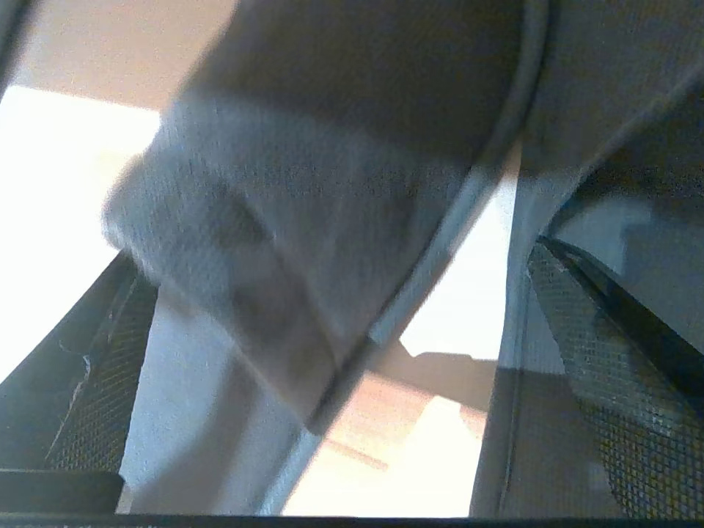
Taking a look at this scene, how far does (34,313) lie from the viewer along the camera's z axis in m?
0.276

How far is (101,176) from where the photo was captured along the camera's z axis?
0.188 meters

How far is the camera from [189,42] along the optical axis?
176 mm

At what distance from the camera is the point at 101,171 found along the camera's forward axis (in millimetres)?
188

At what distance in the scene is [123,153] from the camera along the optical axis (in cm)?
18.5
